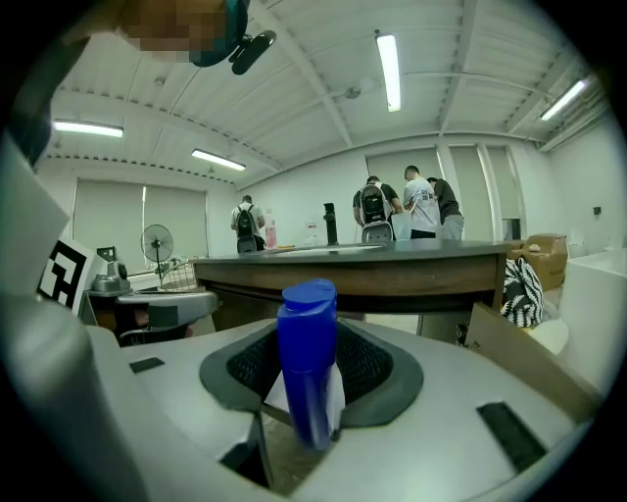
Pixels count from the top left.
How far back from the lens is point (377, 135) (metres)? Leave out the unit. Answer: 2.393
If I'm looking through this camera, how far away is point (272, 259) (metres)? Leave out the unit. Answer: 0.268
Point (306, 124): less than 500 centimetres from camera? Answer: yes
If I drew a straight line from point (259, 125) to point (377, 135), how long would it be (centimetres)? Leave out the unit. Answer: 225.1
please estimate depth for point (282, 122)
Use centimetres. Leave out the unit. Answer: 204.6
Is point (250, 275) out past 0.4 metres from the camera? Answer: no
